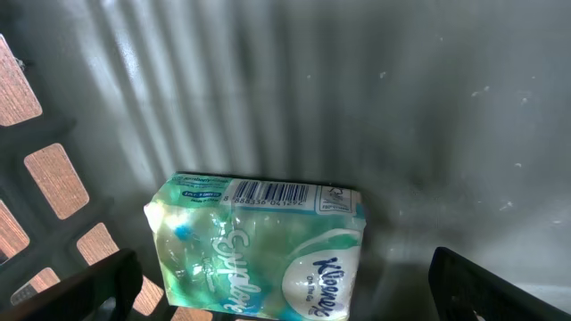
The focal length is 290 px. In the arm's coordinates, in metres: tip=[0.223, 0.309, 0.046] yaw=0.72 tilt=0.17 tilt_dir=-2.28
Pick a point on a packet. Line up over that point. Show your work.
Packet: pixel (259, 237)
Where the gripper would land: (283, 263)
Error right in the picture ~ -0.008 m
Error up in the picture ~ 0.009 m
Picture right, in the arm's axes = (cos(yaw), sin(yaw)) = (cos(0.72), sin(0.72)) = (0.752, 0.659)
Picture up, in the arm's axes = (-sin(yaw), cos(yaw)) = (-0.659, 0.752)
Move = error right * picture right + error up * picture up = -0.008 * (0.752, 0.659) + 0.009 * (-0.659, 0.752) = (-0.012, 0.001) m
Goal = tip + move = (0.223, 0.309) + (-0.012, 0.001) = (0.211, 0.310) m
Length of the move = sqrt((-0.012)**2 + 0.001**2) = 0.012 m
Already lined up (within 0.02 m)? 0.012 < 0.02, so yes
